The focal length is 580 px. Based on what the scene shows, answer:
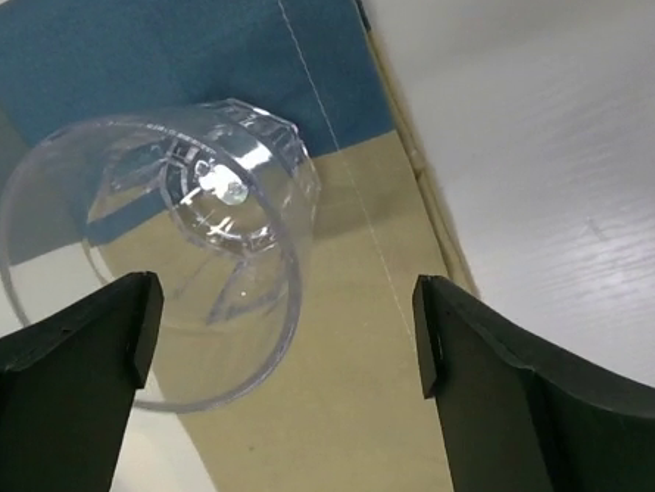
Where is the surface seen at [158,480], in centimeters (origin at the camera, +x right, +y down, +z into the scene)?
(-8.5, 11.7, 29.2)

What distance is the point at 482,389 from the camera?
0.335ft

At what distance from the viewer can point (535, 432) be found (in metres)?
0.078

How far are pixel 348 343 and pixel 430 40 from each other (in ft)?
0.406

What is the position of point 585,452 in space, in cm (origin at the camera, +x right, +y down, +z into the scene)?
(2.8, 2.3, 6.5)

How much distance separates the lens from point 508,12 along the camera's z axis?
189 millimetres

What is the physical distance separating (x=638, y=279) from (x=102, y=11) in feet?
0.727

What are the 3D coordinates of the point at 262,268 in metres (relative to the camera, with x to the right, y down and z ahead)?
(-0.026, 0.009, 0.233)

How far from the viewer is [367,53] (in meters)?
0.198

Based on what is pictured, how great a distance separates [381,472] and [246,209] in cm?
13.8

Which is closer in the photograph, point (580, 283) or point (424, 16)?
point (424, 16)

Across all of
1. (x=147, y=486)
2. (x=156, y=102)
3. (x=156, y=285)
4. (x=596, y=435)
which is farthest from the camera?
(x=147, y=486)

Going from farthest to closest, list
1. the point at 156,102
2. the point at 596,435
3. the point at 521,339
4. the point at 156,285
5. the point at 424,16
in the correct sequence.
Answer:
the point at 156,102 → the point at 424,16 → the point at 156,285 → the point at 521,339 → the point at 596,435

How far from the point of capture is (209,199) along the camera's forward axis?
22.4cm

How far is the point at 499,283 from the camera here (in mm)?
226

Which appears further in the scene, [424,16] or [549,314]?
[549,314]

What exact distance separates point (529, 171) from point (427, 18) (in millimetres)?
65

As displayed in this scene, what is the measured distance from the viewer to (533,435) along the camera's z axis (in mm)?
79

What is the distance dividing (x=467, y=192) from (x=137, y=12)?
137 mm

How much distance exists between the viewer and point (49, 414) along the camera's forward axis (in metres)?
0.094

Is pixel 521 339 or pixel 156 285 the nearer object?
pixel 521 339

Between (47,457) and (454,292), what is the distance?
0.086 metres

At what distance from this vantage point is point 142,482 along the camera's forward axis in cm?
29.3
